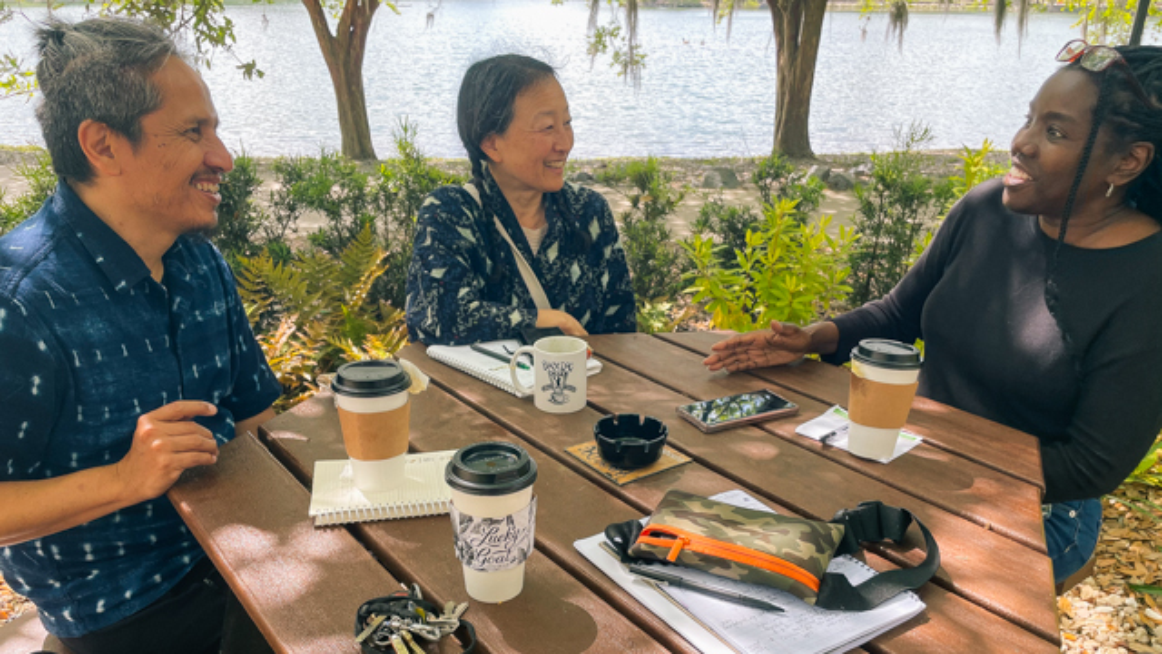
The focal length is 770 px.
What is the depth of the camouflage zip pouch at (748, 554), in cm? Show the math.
Edge pixels: (649, 517), (829, 565)
True span parallel to the image plane ≈ 29.1 cm
Span in pixels = √((829 − 649)² + (565 − 517)²) = 186 px
Distance from the camera = focal length × true span ÷ span in pixels = 770 × 29.1 ÷ 186 = 120.5 cm
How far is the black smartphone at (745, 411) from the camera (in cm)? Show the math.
Edge pixels: (687, 421), (793, 402)
True span parallel to the image plane ≈ 25.8 cm
Span in pixels = √((793 − 687)² + (421 − 402)²) = 108 px
Distance from the camera = focal length × true span ÷ span in pixels = 770 × 25.8 ÷ 108 = 183.9 cm
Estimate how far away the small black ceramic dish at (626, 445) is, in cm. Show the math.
Edge pixels: (594, 435), (667, 435)
True span parallel to the image plane ≈ 15.2 cm
Span in pixels = 667 − 594 = 73 px
Distance from the camera = focal length × true span ÷ span in pixels = 770 × 15.2 ÷ 73 = 160.3 cm
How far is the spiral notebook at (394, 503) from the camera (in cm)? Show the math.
Edge pixels: (310, 498), (449, 487)
True span parallel to the image plane ≈ 25.5 cm
Span in pixels = √((449 − 310)² + (498 − 487)²) = 139 px
Distance from the camera = focal length × true span ÷ span in pixels = 770 × 25.5 ÷ 139 = 141.3 cm
